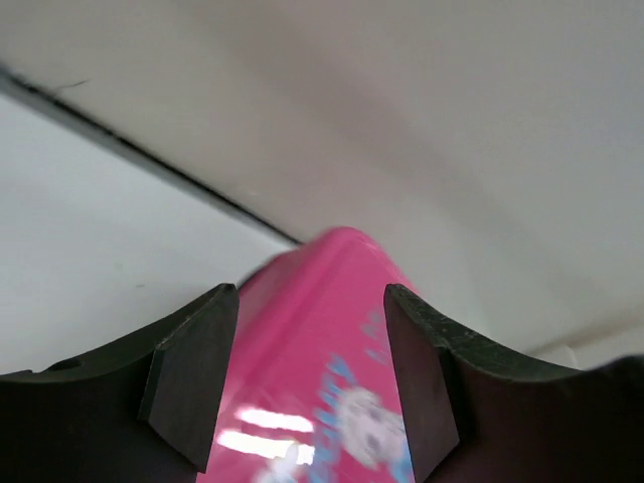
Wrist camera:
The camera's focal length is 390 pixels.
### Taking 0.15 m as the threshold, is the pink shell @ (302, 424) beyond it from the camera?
Yes

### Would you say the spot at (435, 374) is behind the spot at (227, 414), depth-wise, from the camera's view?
No

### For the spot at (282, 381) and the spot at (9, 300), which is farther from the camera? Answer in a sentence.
The spot at (9, 300) is the more distant one.

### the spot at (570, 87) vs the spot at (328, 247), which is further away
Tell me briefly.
The spot at (570, 87), I'd say.

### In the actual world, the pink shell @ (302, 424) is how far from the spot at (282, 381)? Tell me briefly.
Somewhere around 0.032 m.

